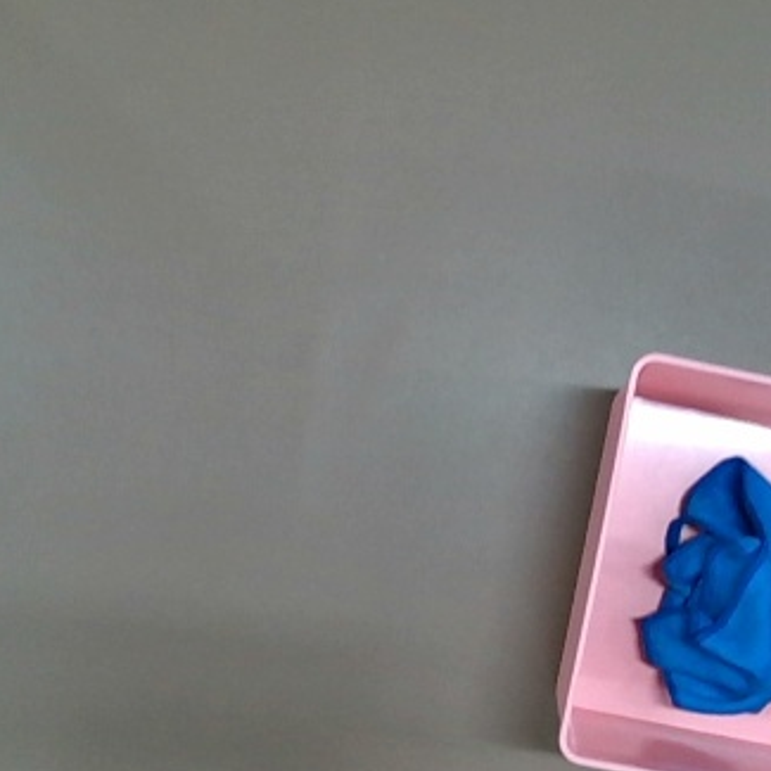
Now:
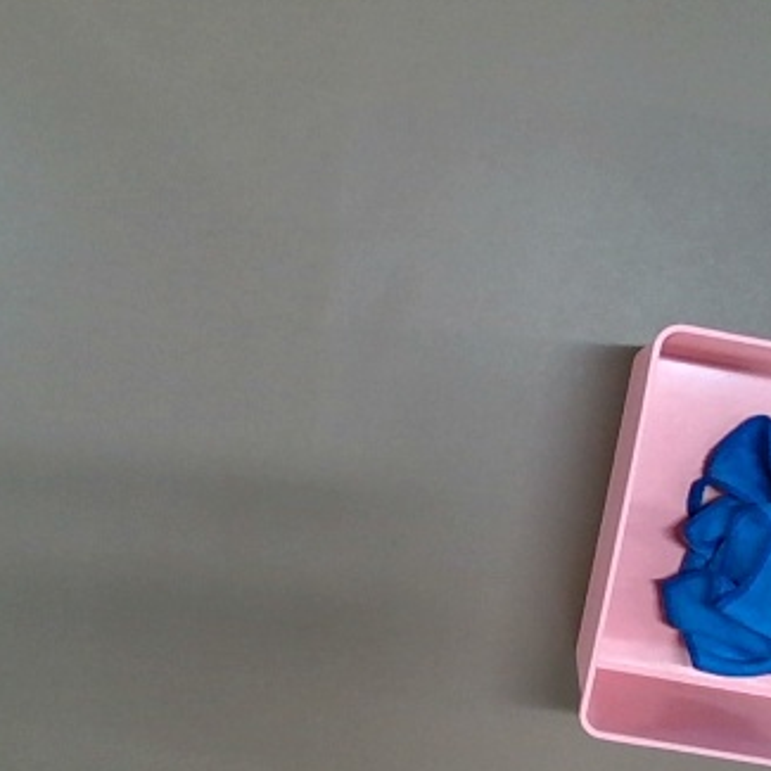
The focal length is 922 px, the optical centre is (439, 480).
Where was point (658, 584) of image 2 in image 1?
[638, 623]
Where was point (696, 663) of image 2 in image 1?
[676, 701]
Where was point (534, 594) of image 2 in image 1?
[515, 631]
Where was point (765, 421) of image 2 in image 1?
[739, 462]
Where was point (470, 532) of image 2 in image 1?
[453, 568]
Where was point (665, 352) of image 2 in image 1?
[641, 386]
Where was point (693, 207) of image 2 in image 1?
[668, 260]
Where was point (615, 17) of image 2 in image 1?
[594, 88]
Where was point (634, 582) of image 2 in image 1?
[614, 620]
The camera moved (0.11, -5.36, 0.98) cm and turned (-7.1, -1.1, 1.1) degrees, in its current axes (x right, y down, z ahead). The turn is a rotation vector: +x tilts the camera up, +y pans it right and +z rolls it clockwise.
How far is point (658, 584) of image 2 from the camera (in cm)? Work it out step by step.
Match in image 1: (638, 623)
Lens distortion: small
Corrected for the turn = (638, 623) rotated by (7.1, 1.1, -1.1) degrees = (656, 504)
Parallax in y = 504 − 584 = -80 px
Pixels from centre = 504 − 480 = 24 px
Depth = (focal length × move down − pixels from centre × move ahead) / parallax = (922 × (-5.36) − 24 × 0.98) / (-80) = (-4941.92 − 23.52) / (-80) = -4965.44 / (-80) = 62.1 cm
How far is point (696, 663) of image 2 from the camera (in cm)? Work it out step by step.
Match in image 1: (676, 701)
Lens distortion: small
Corrected for the turn = (676, 701) rotated by (7.1, 1.1, -1.1) degrees = (693, 579)
Parallax in y = 579 − 663 = -84 px
Pixels from centre = 579 − 480 = 99 px
Depth = (focal length × move down − pixels from centre × move ahead) / parallax = (922 × (-5.36) − 99 × 0.98) / (-84) = (-4941.92 − 97.02) / (-84) = -5038.94 / (-84) = 60.0 cm
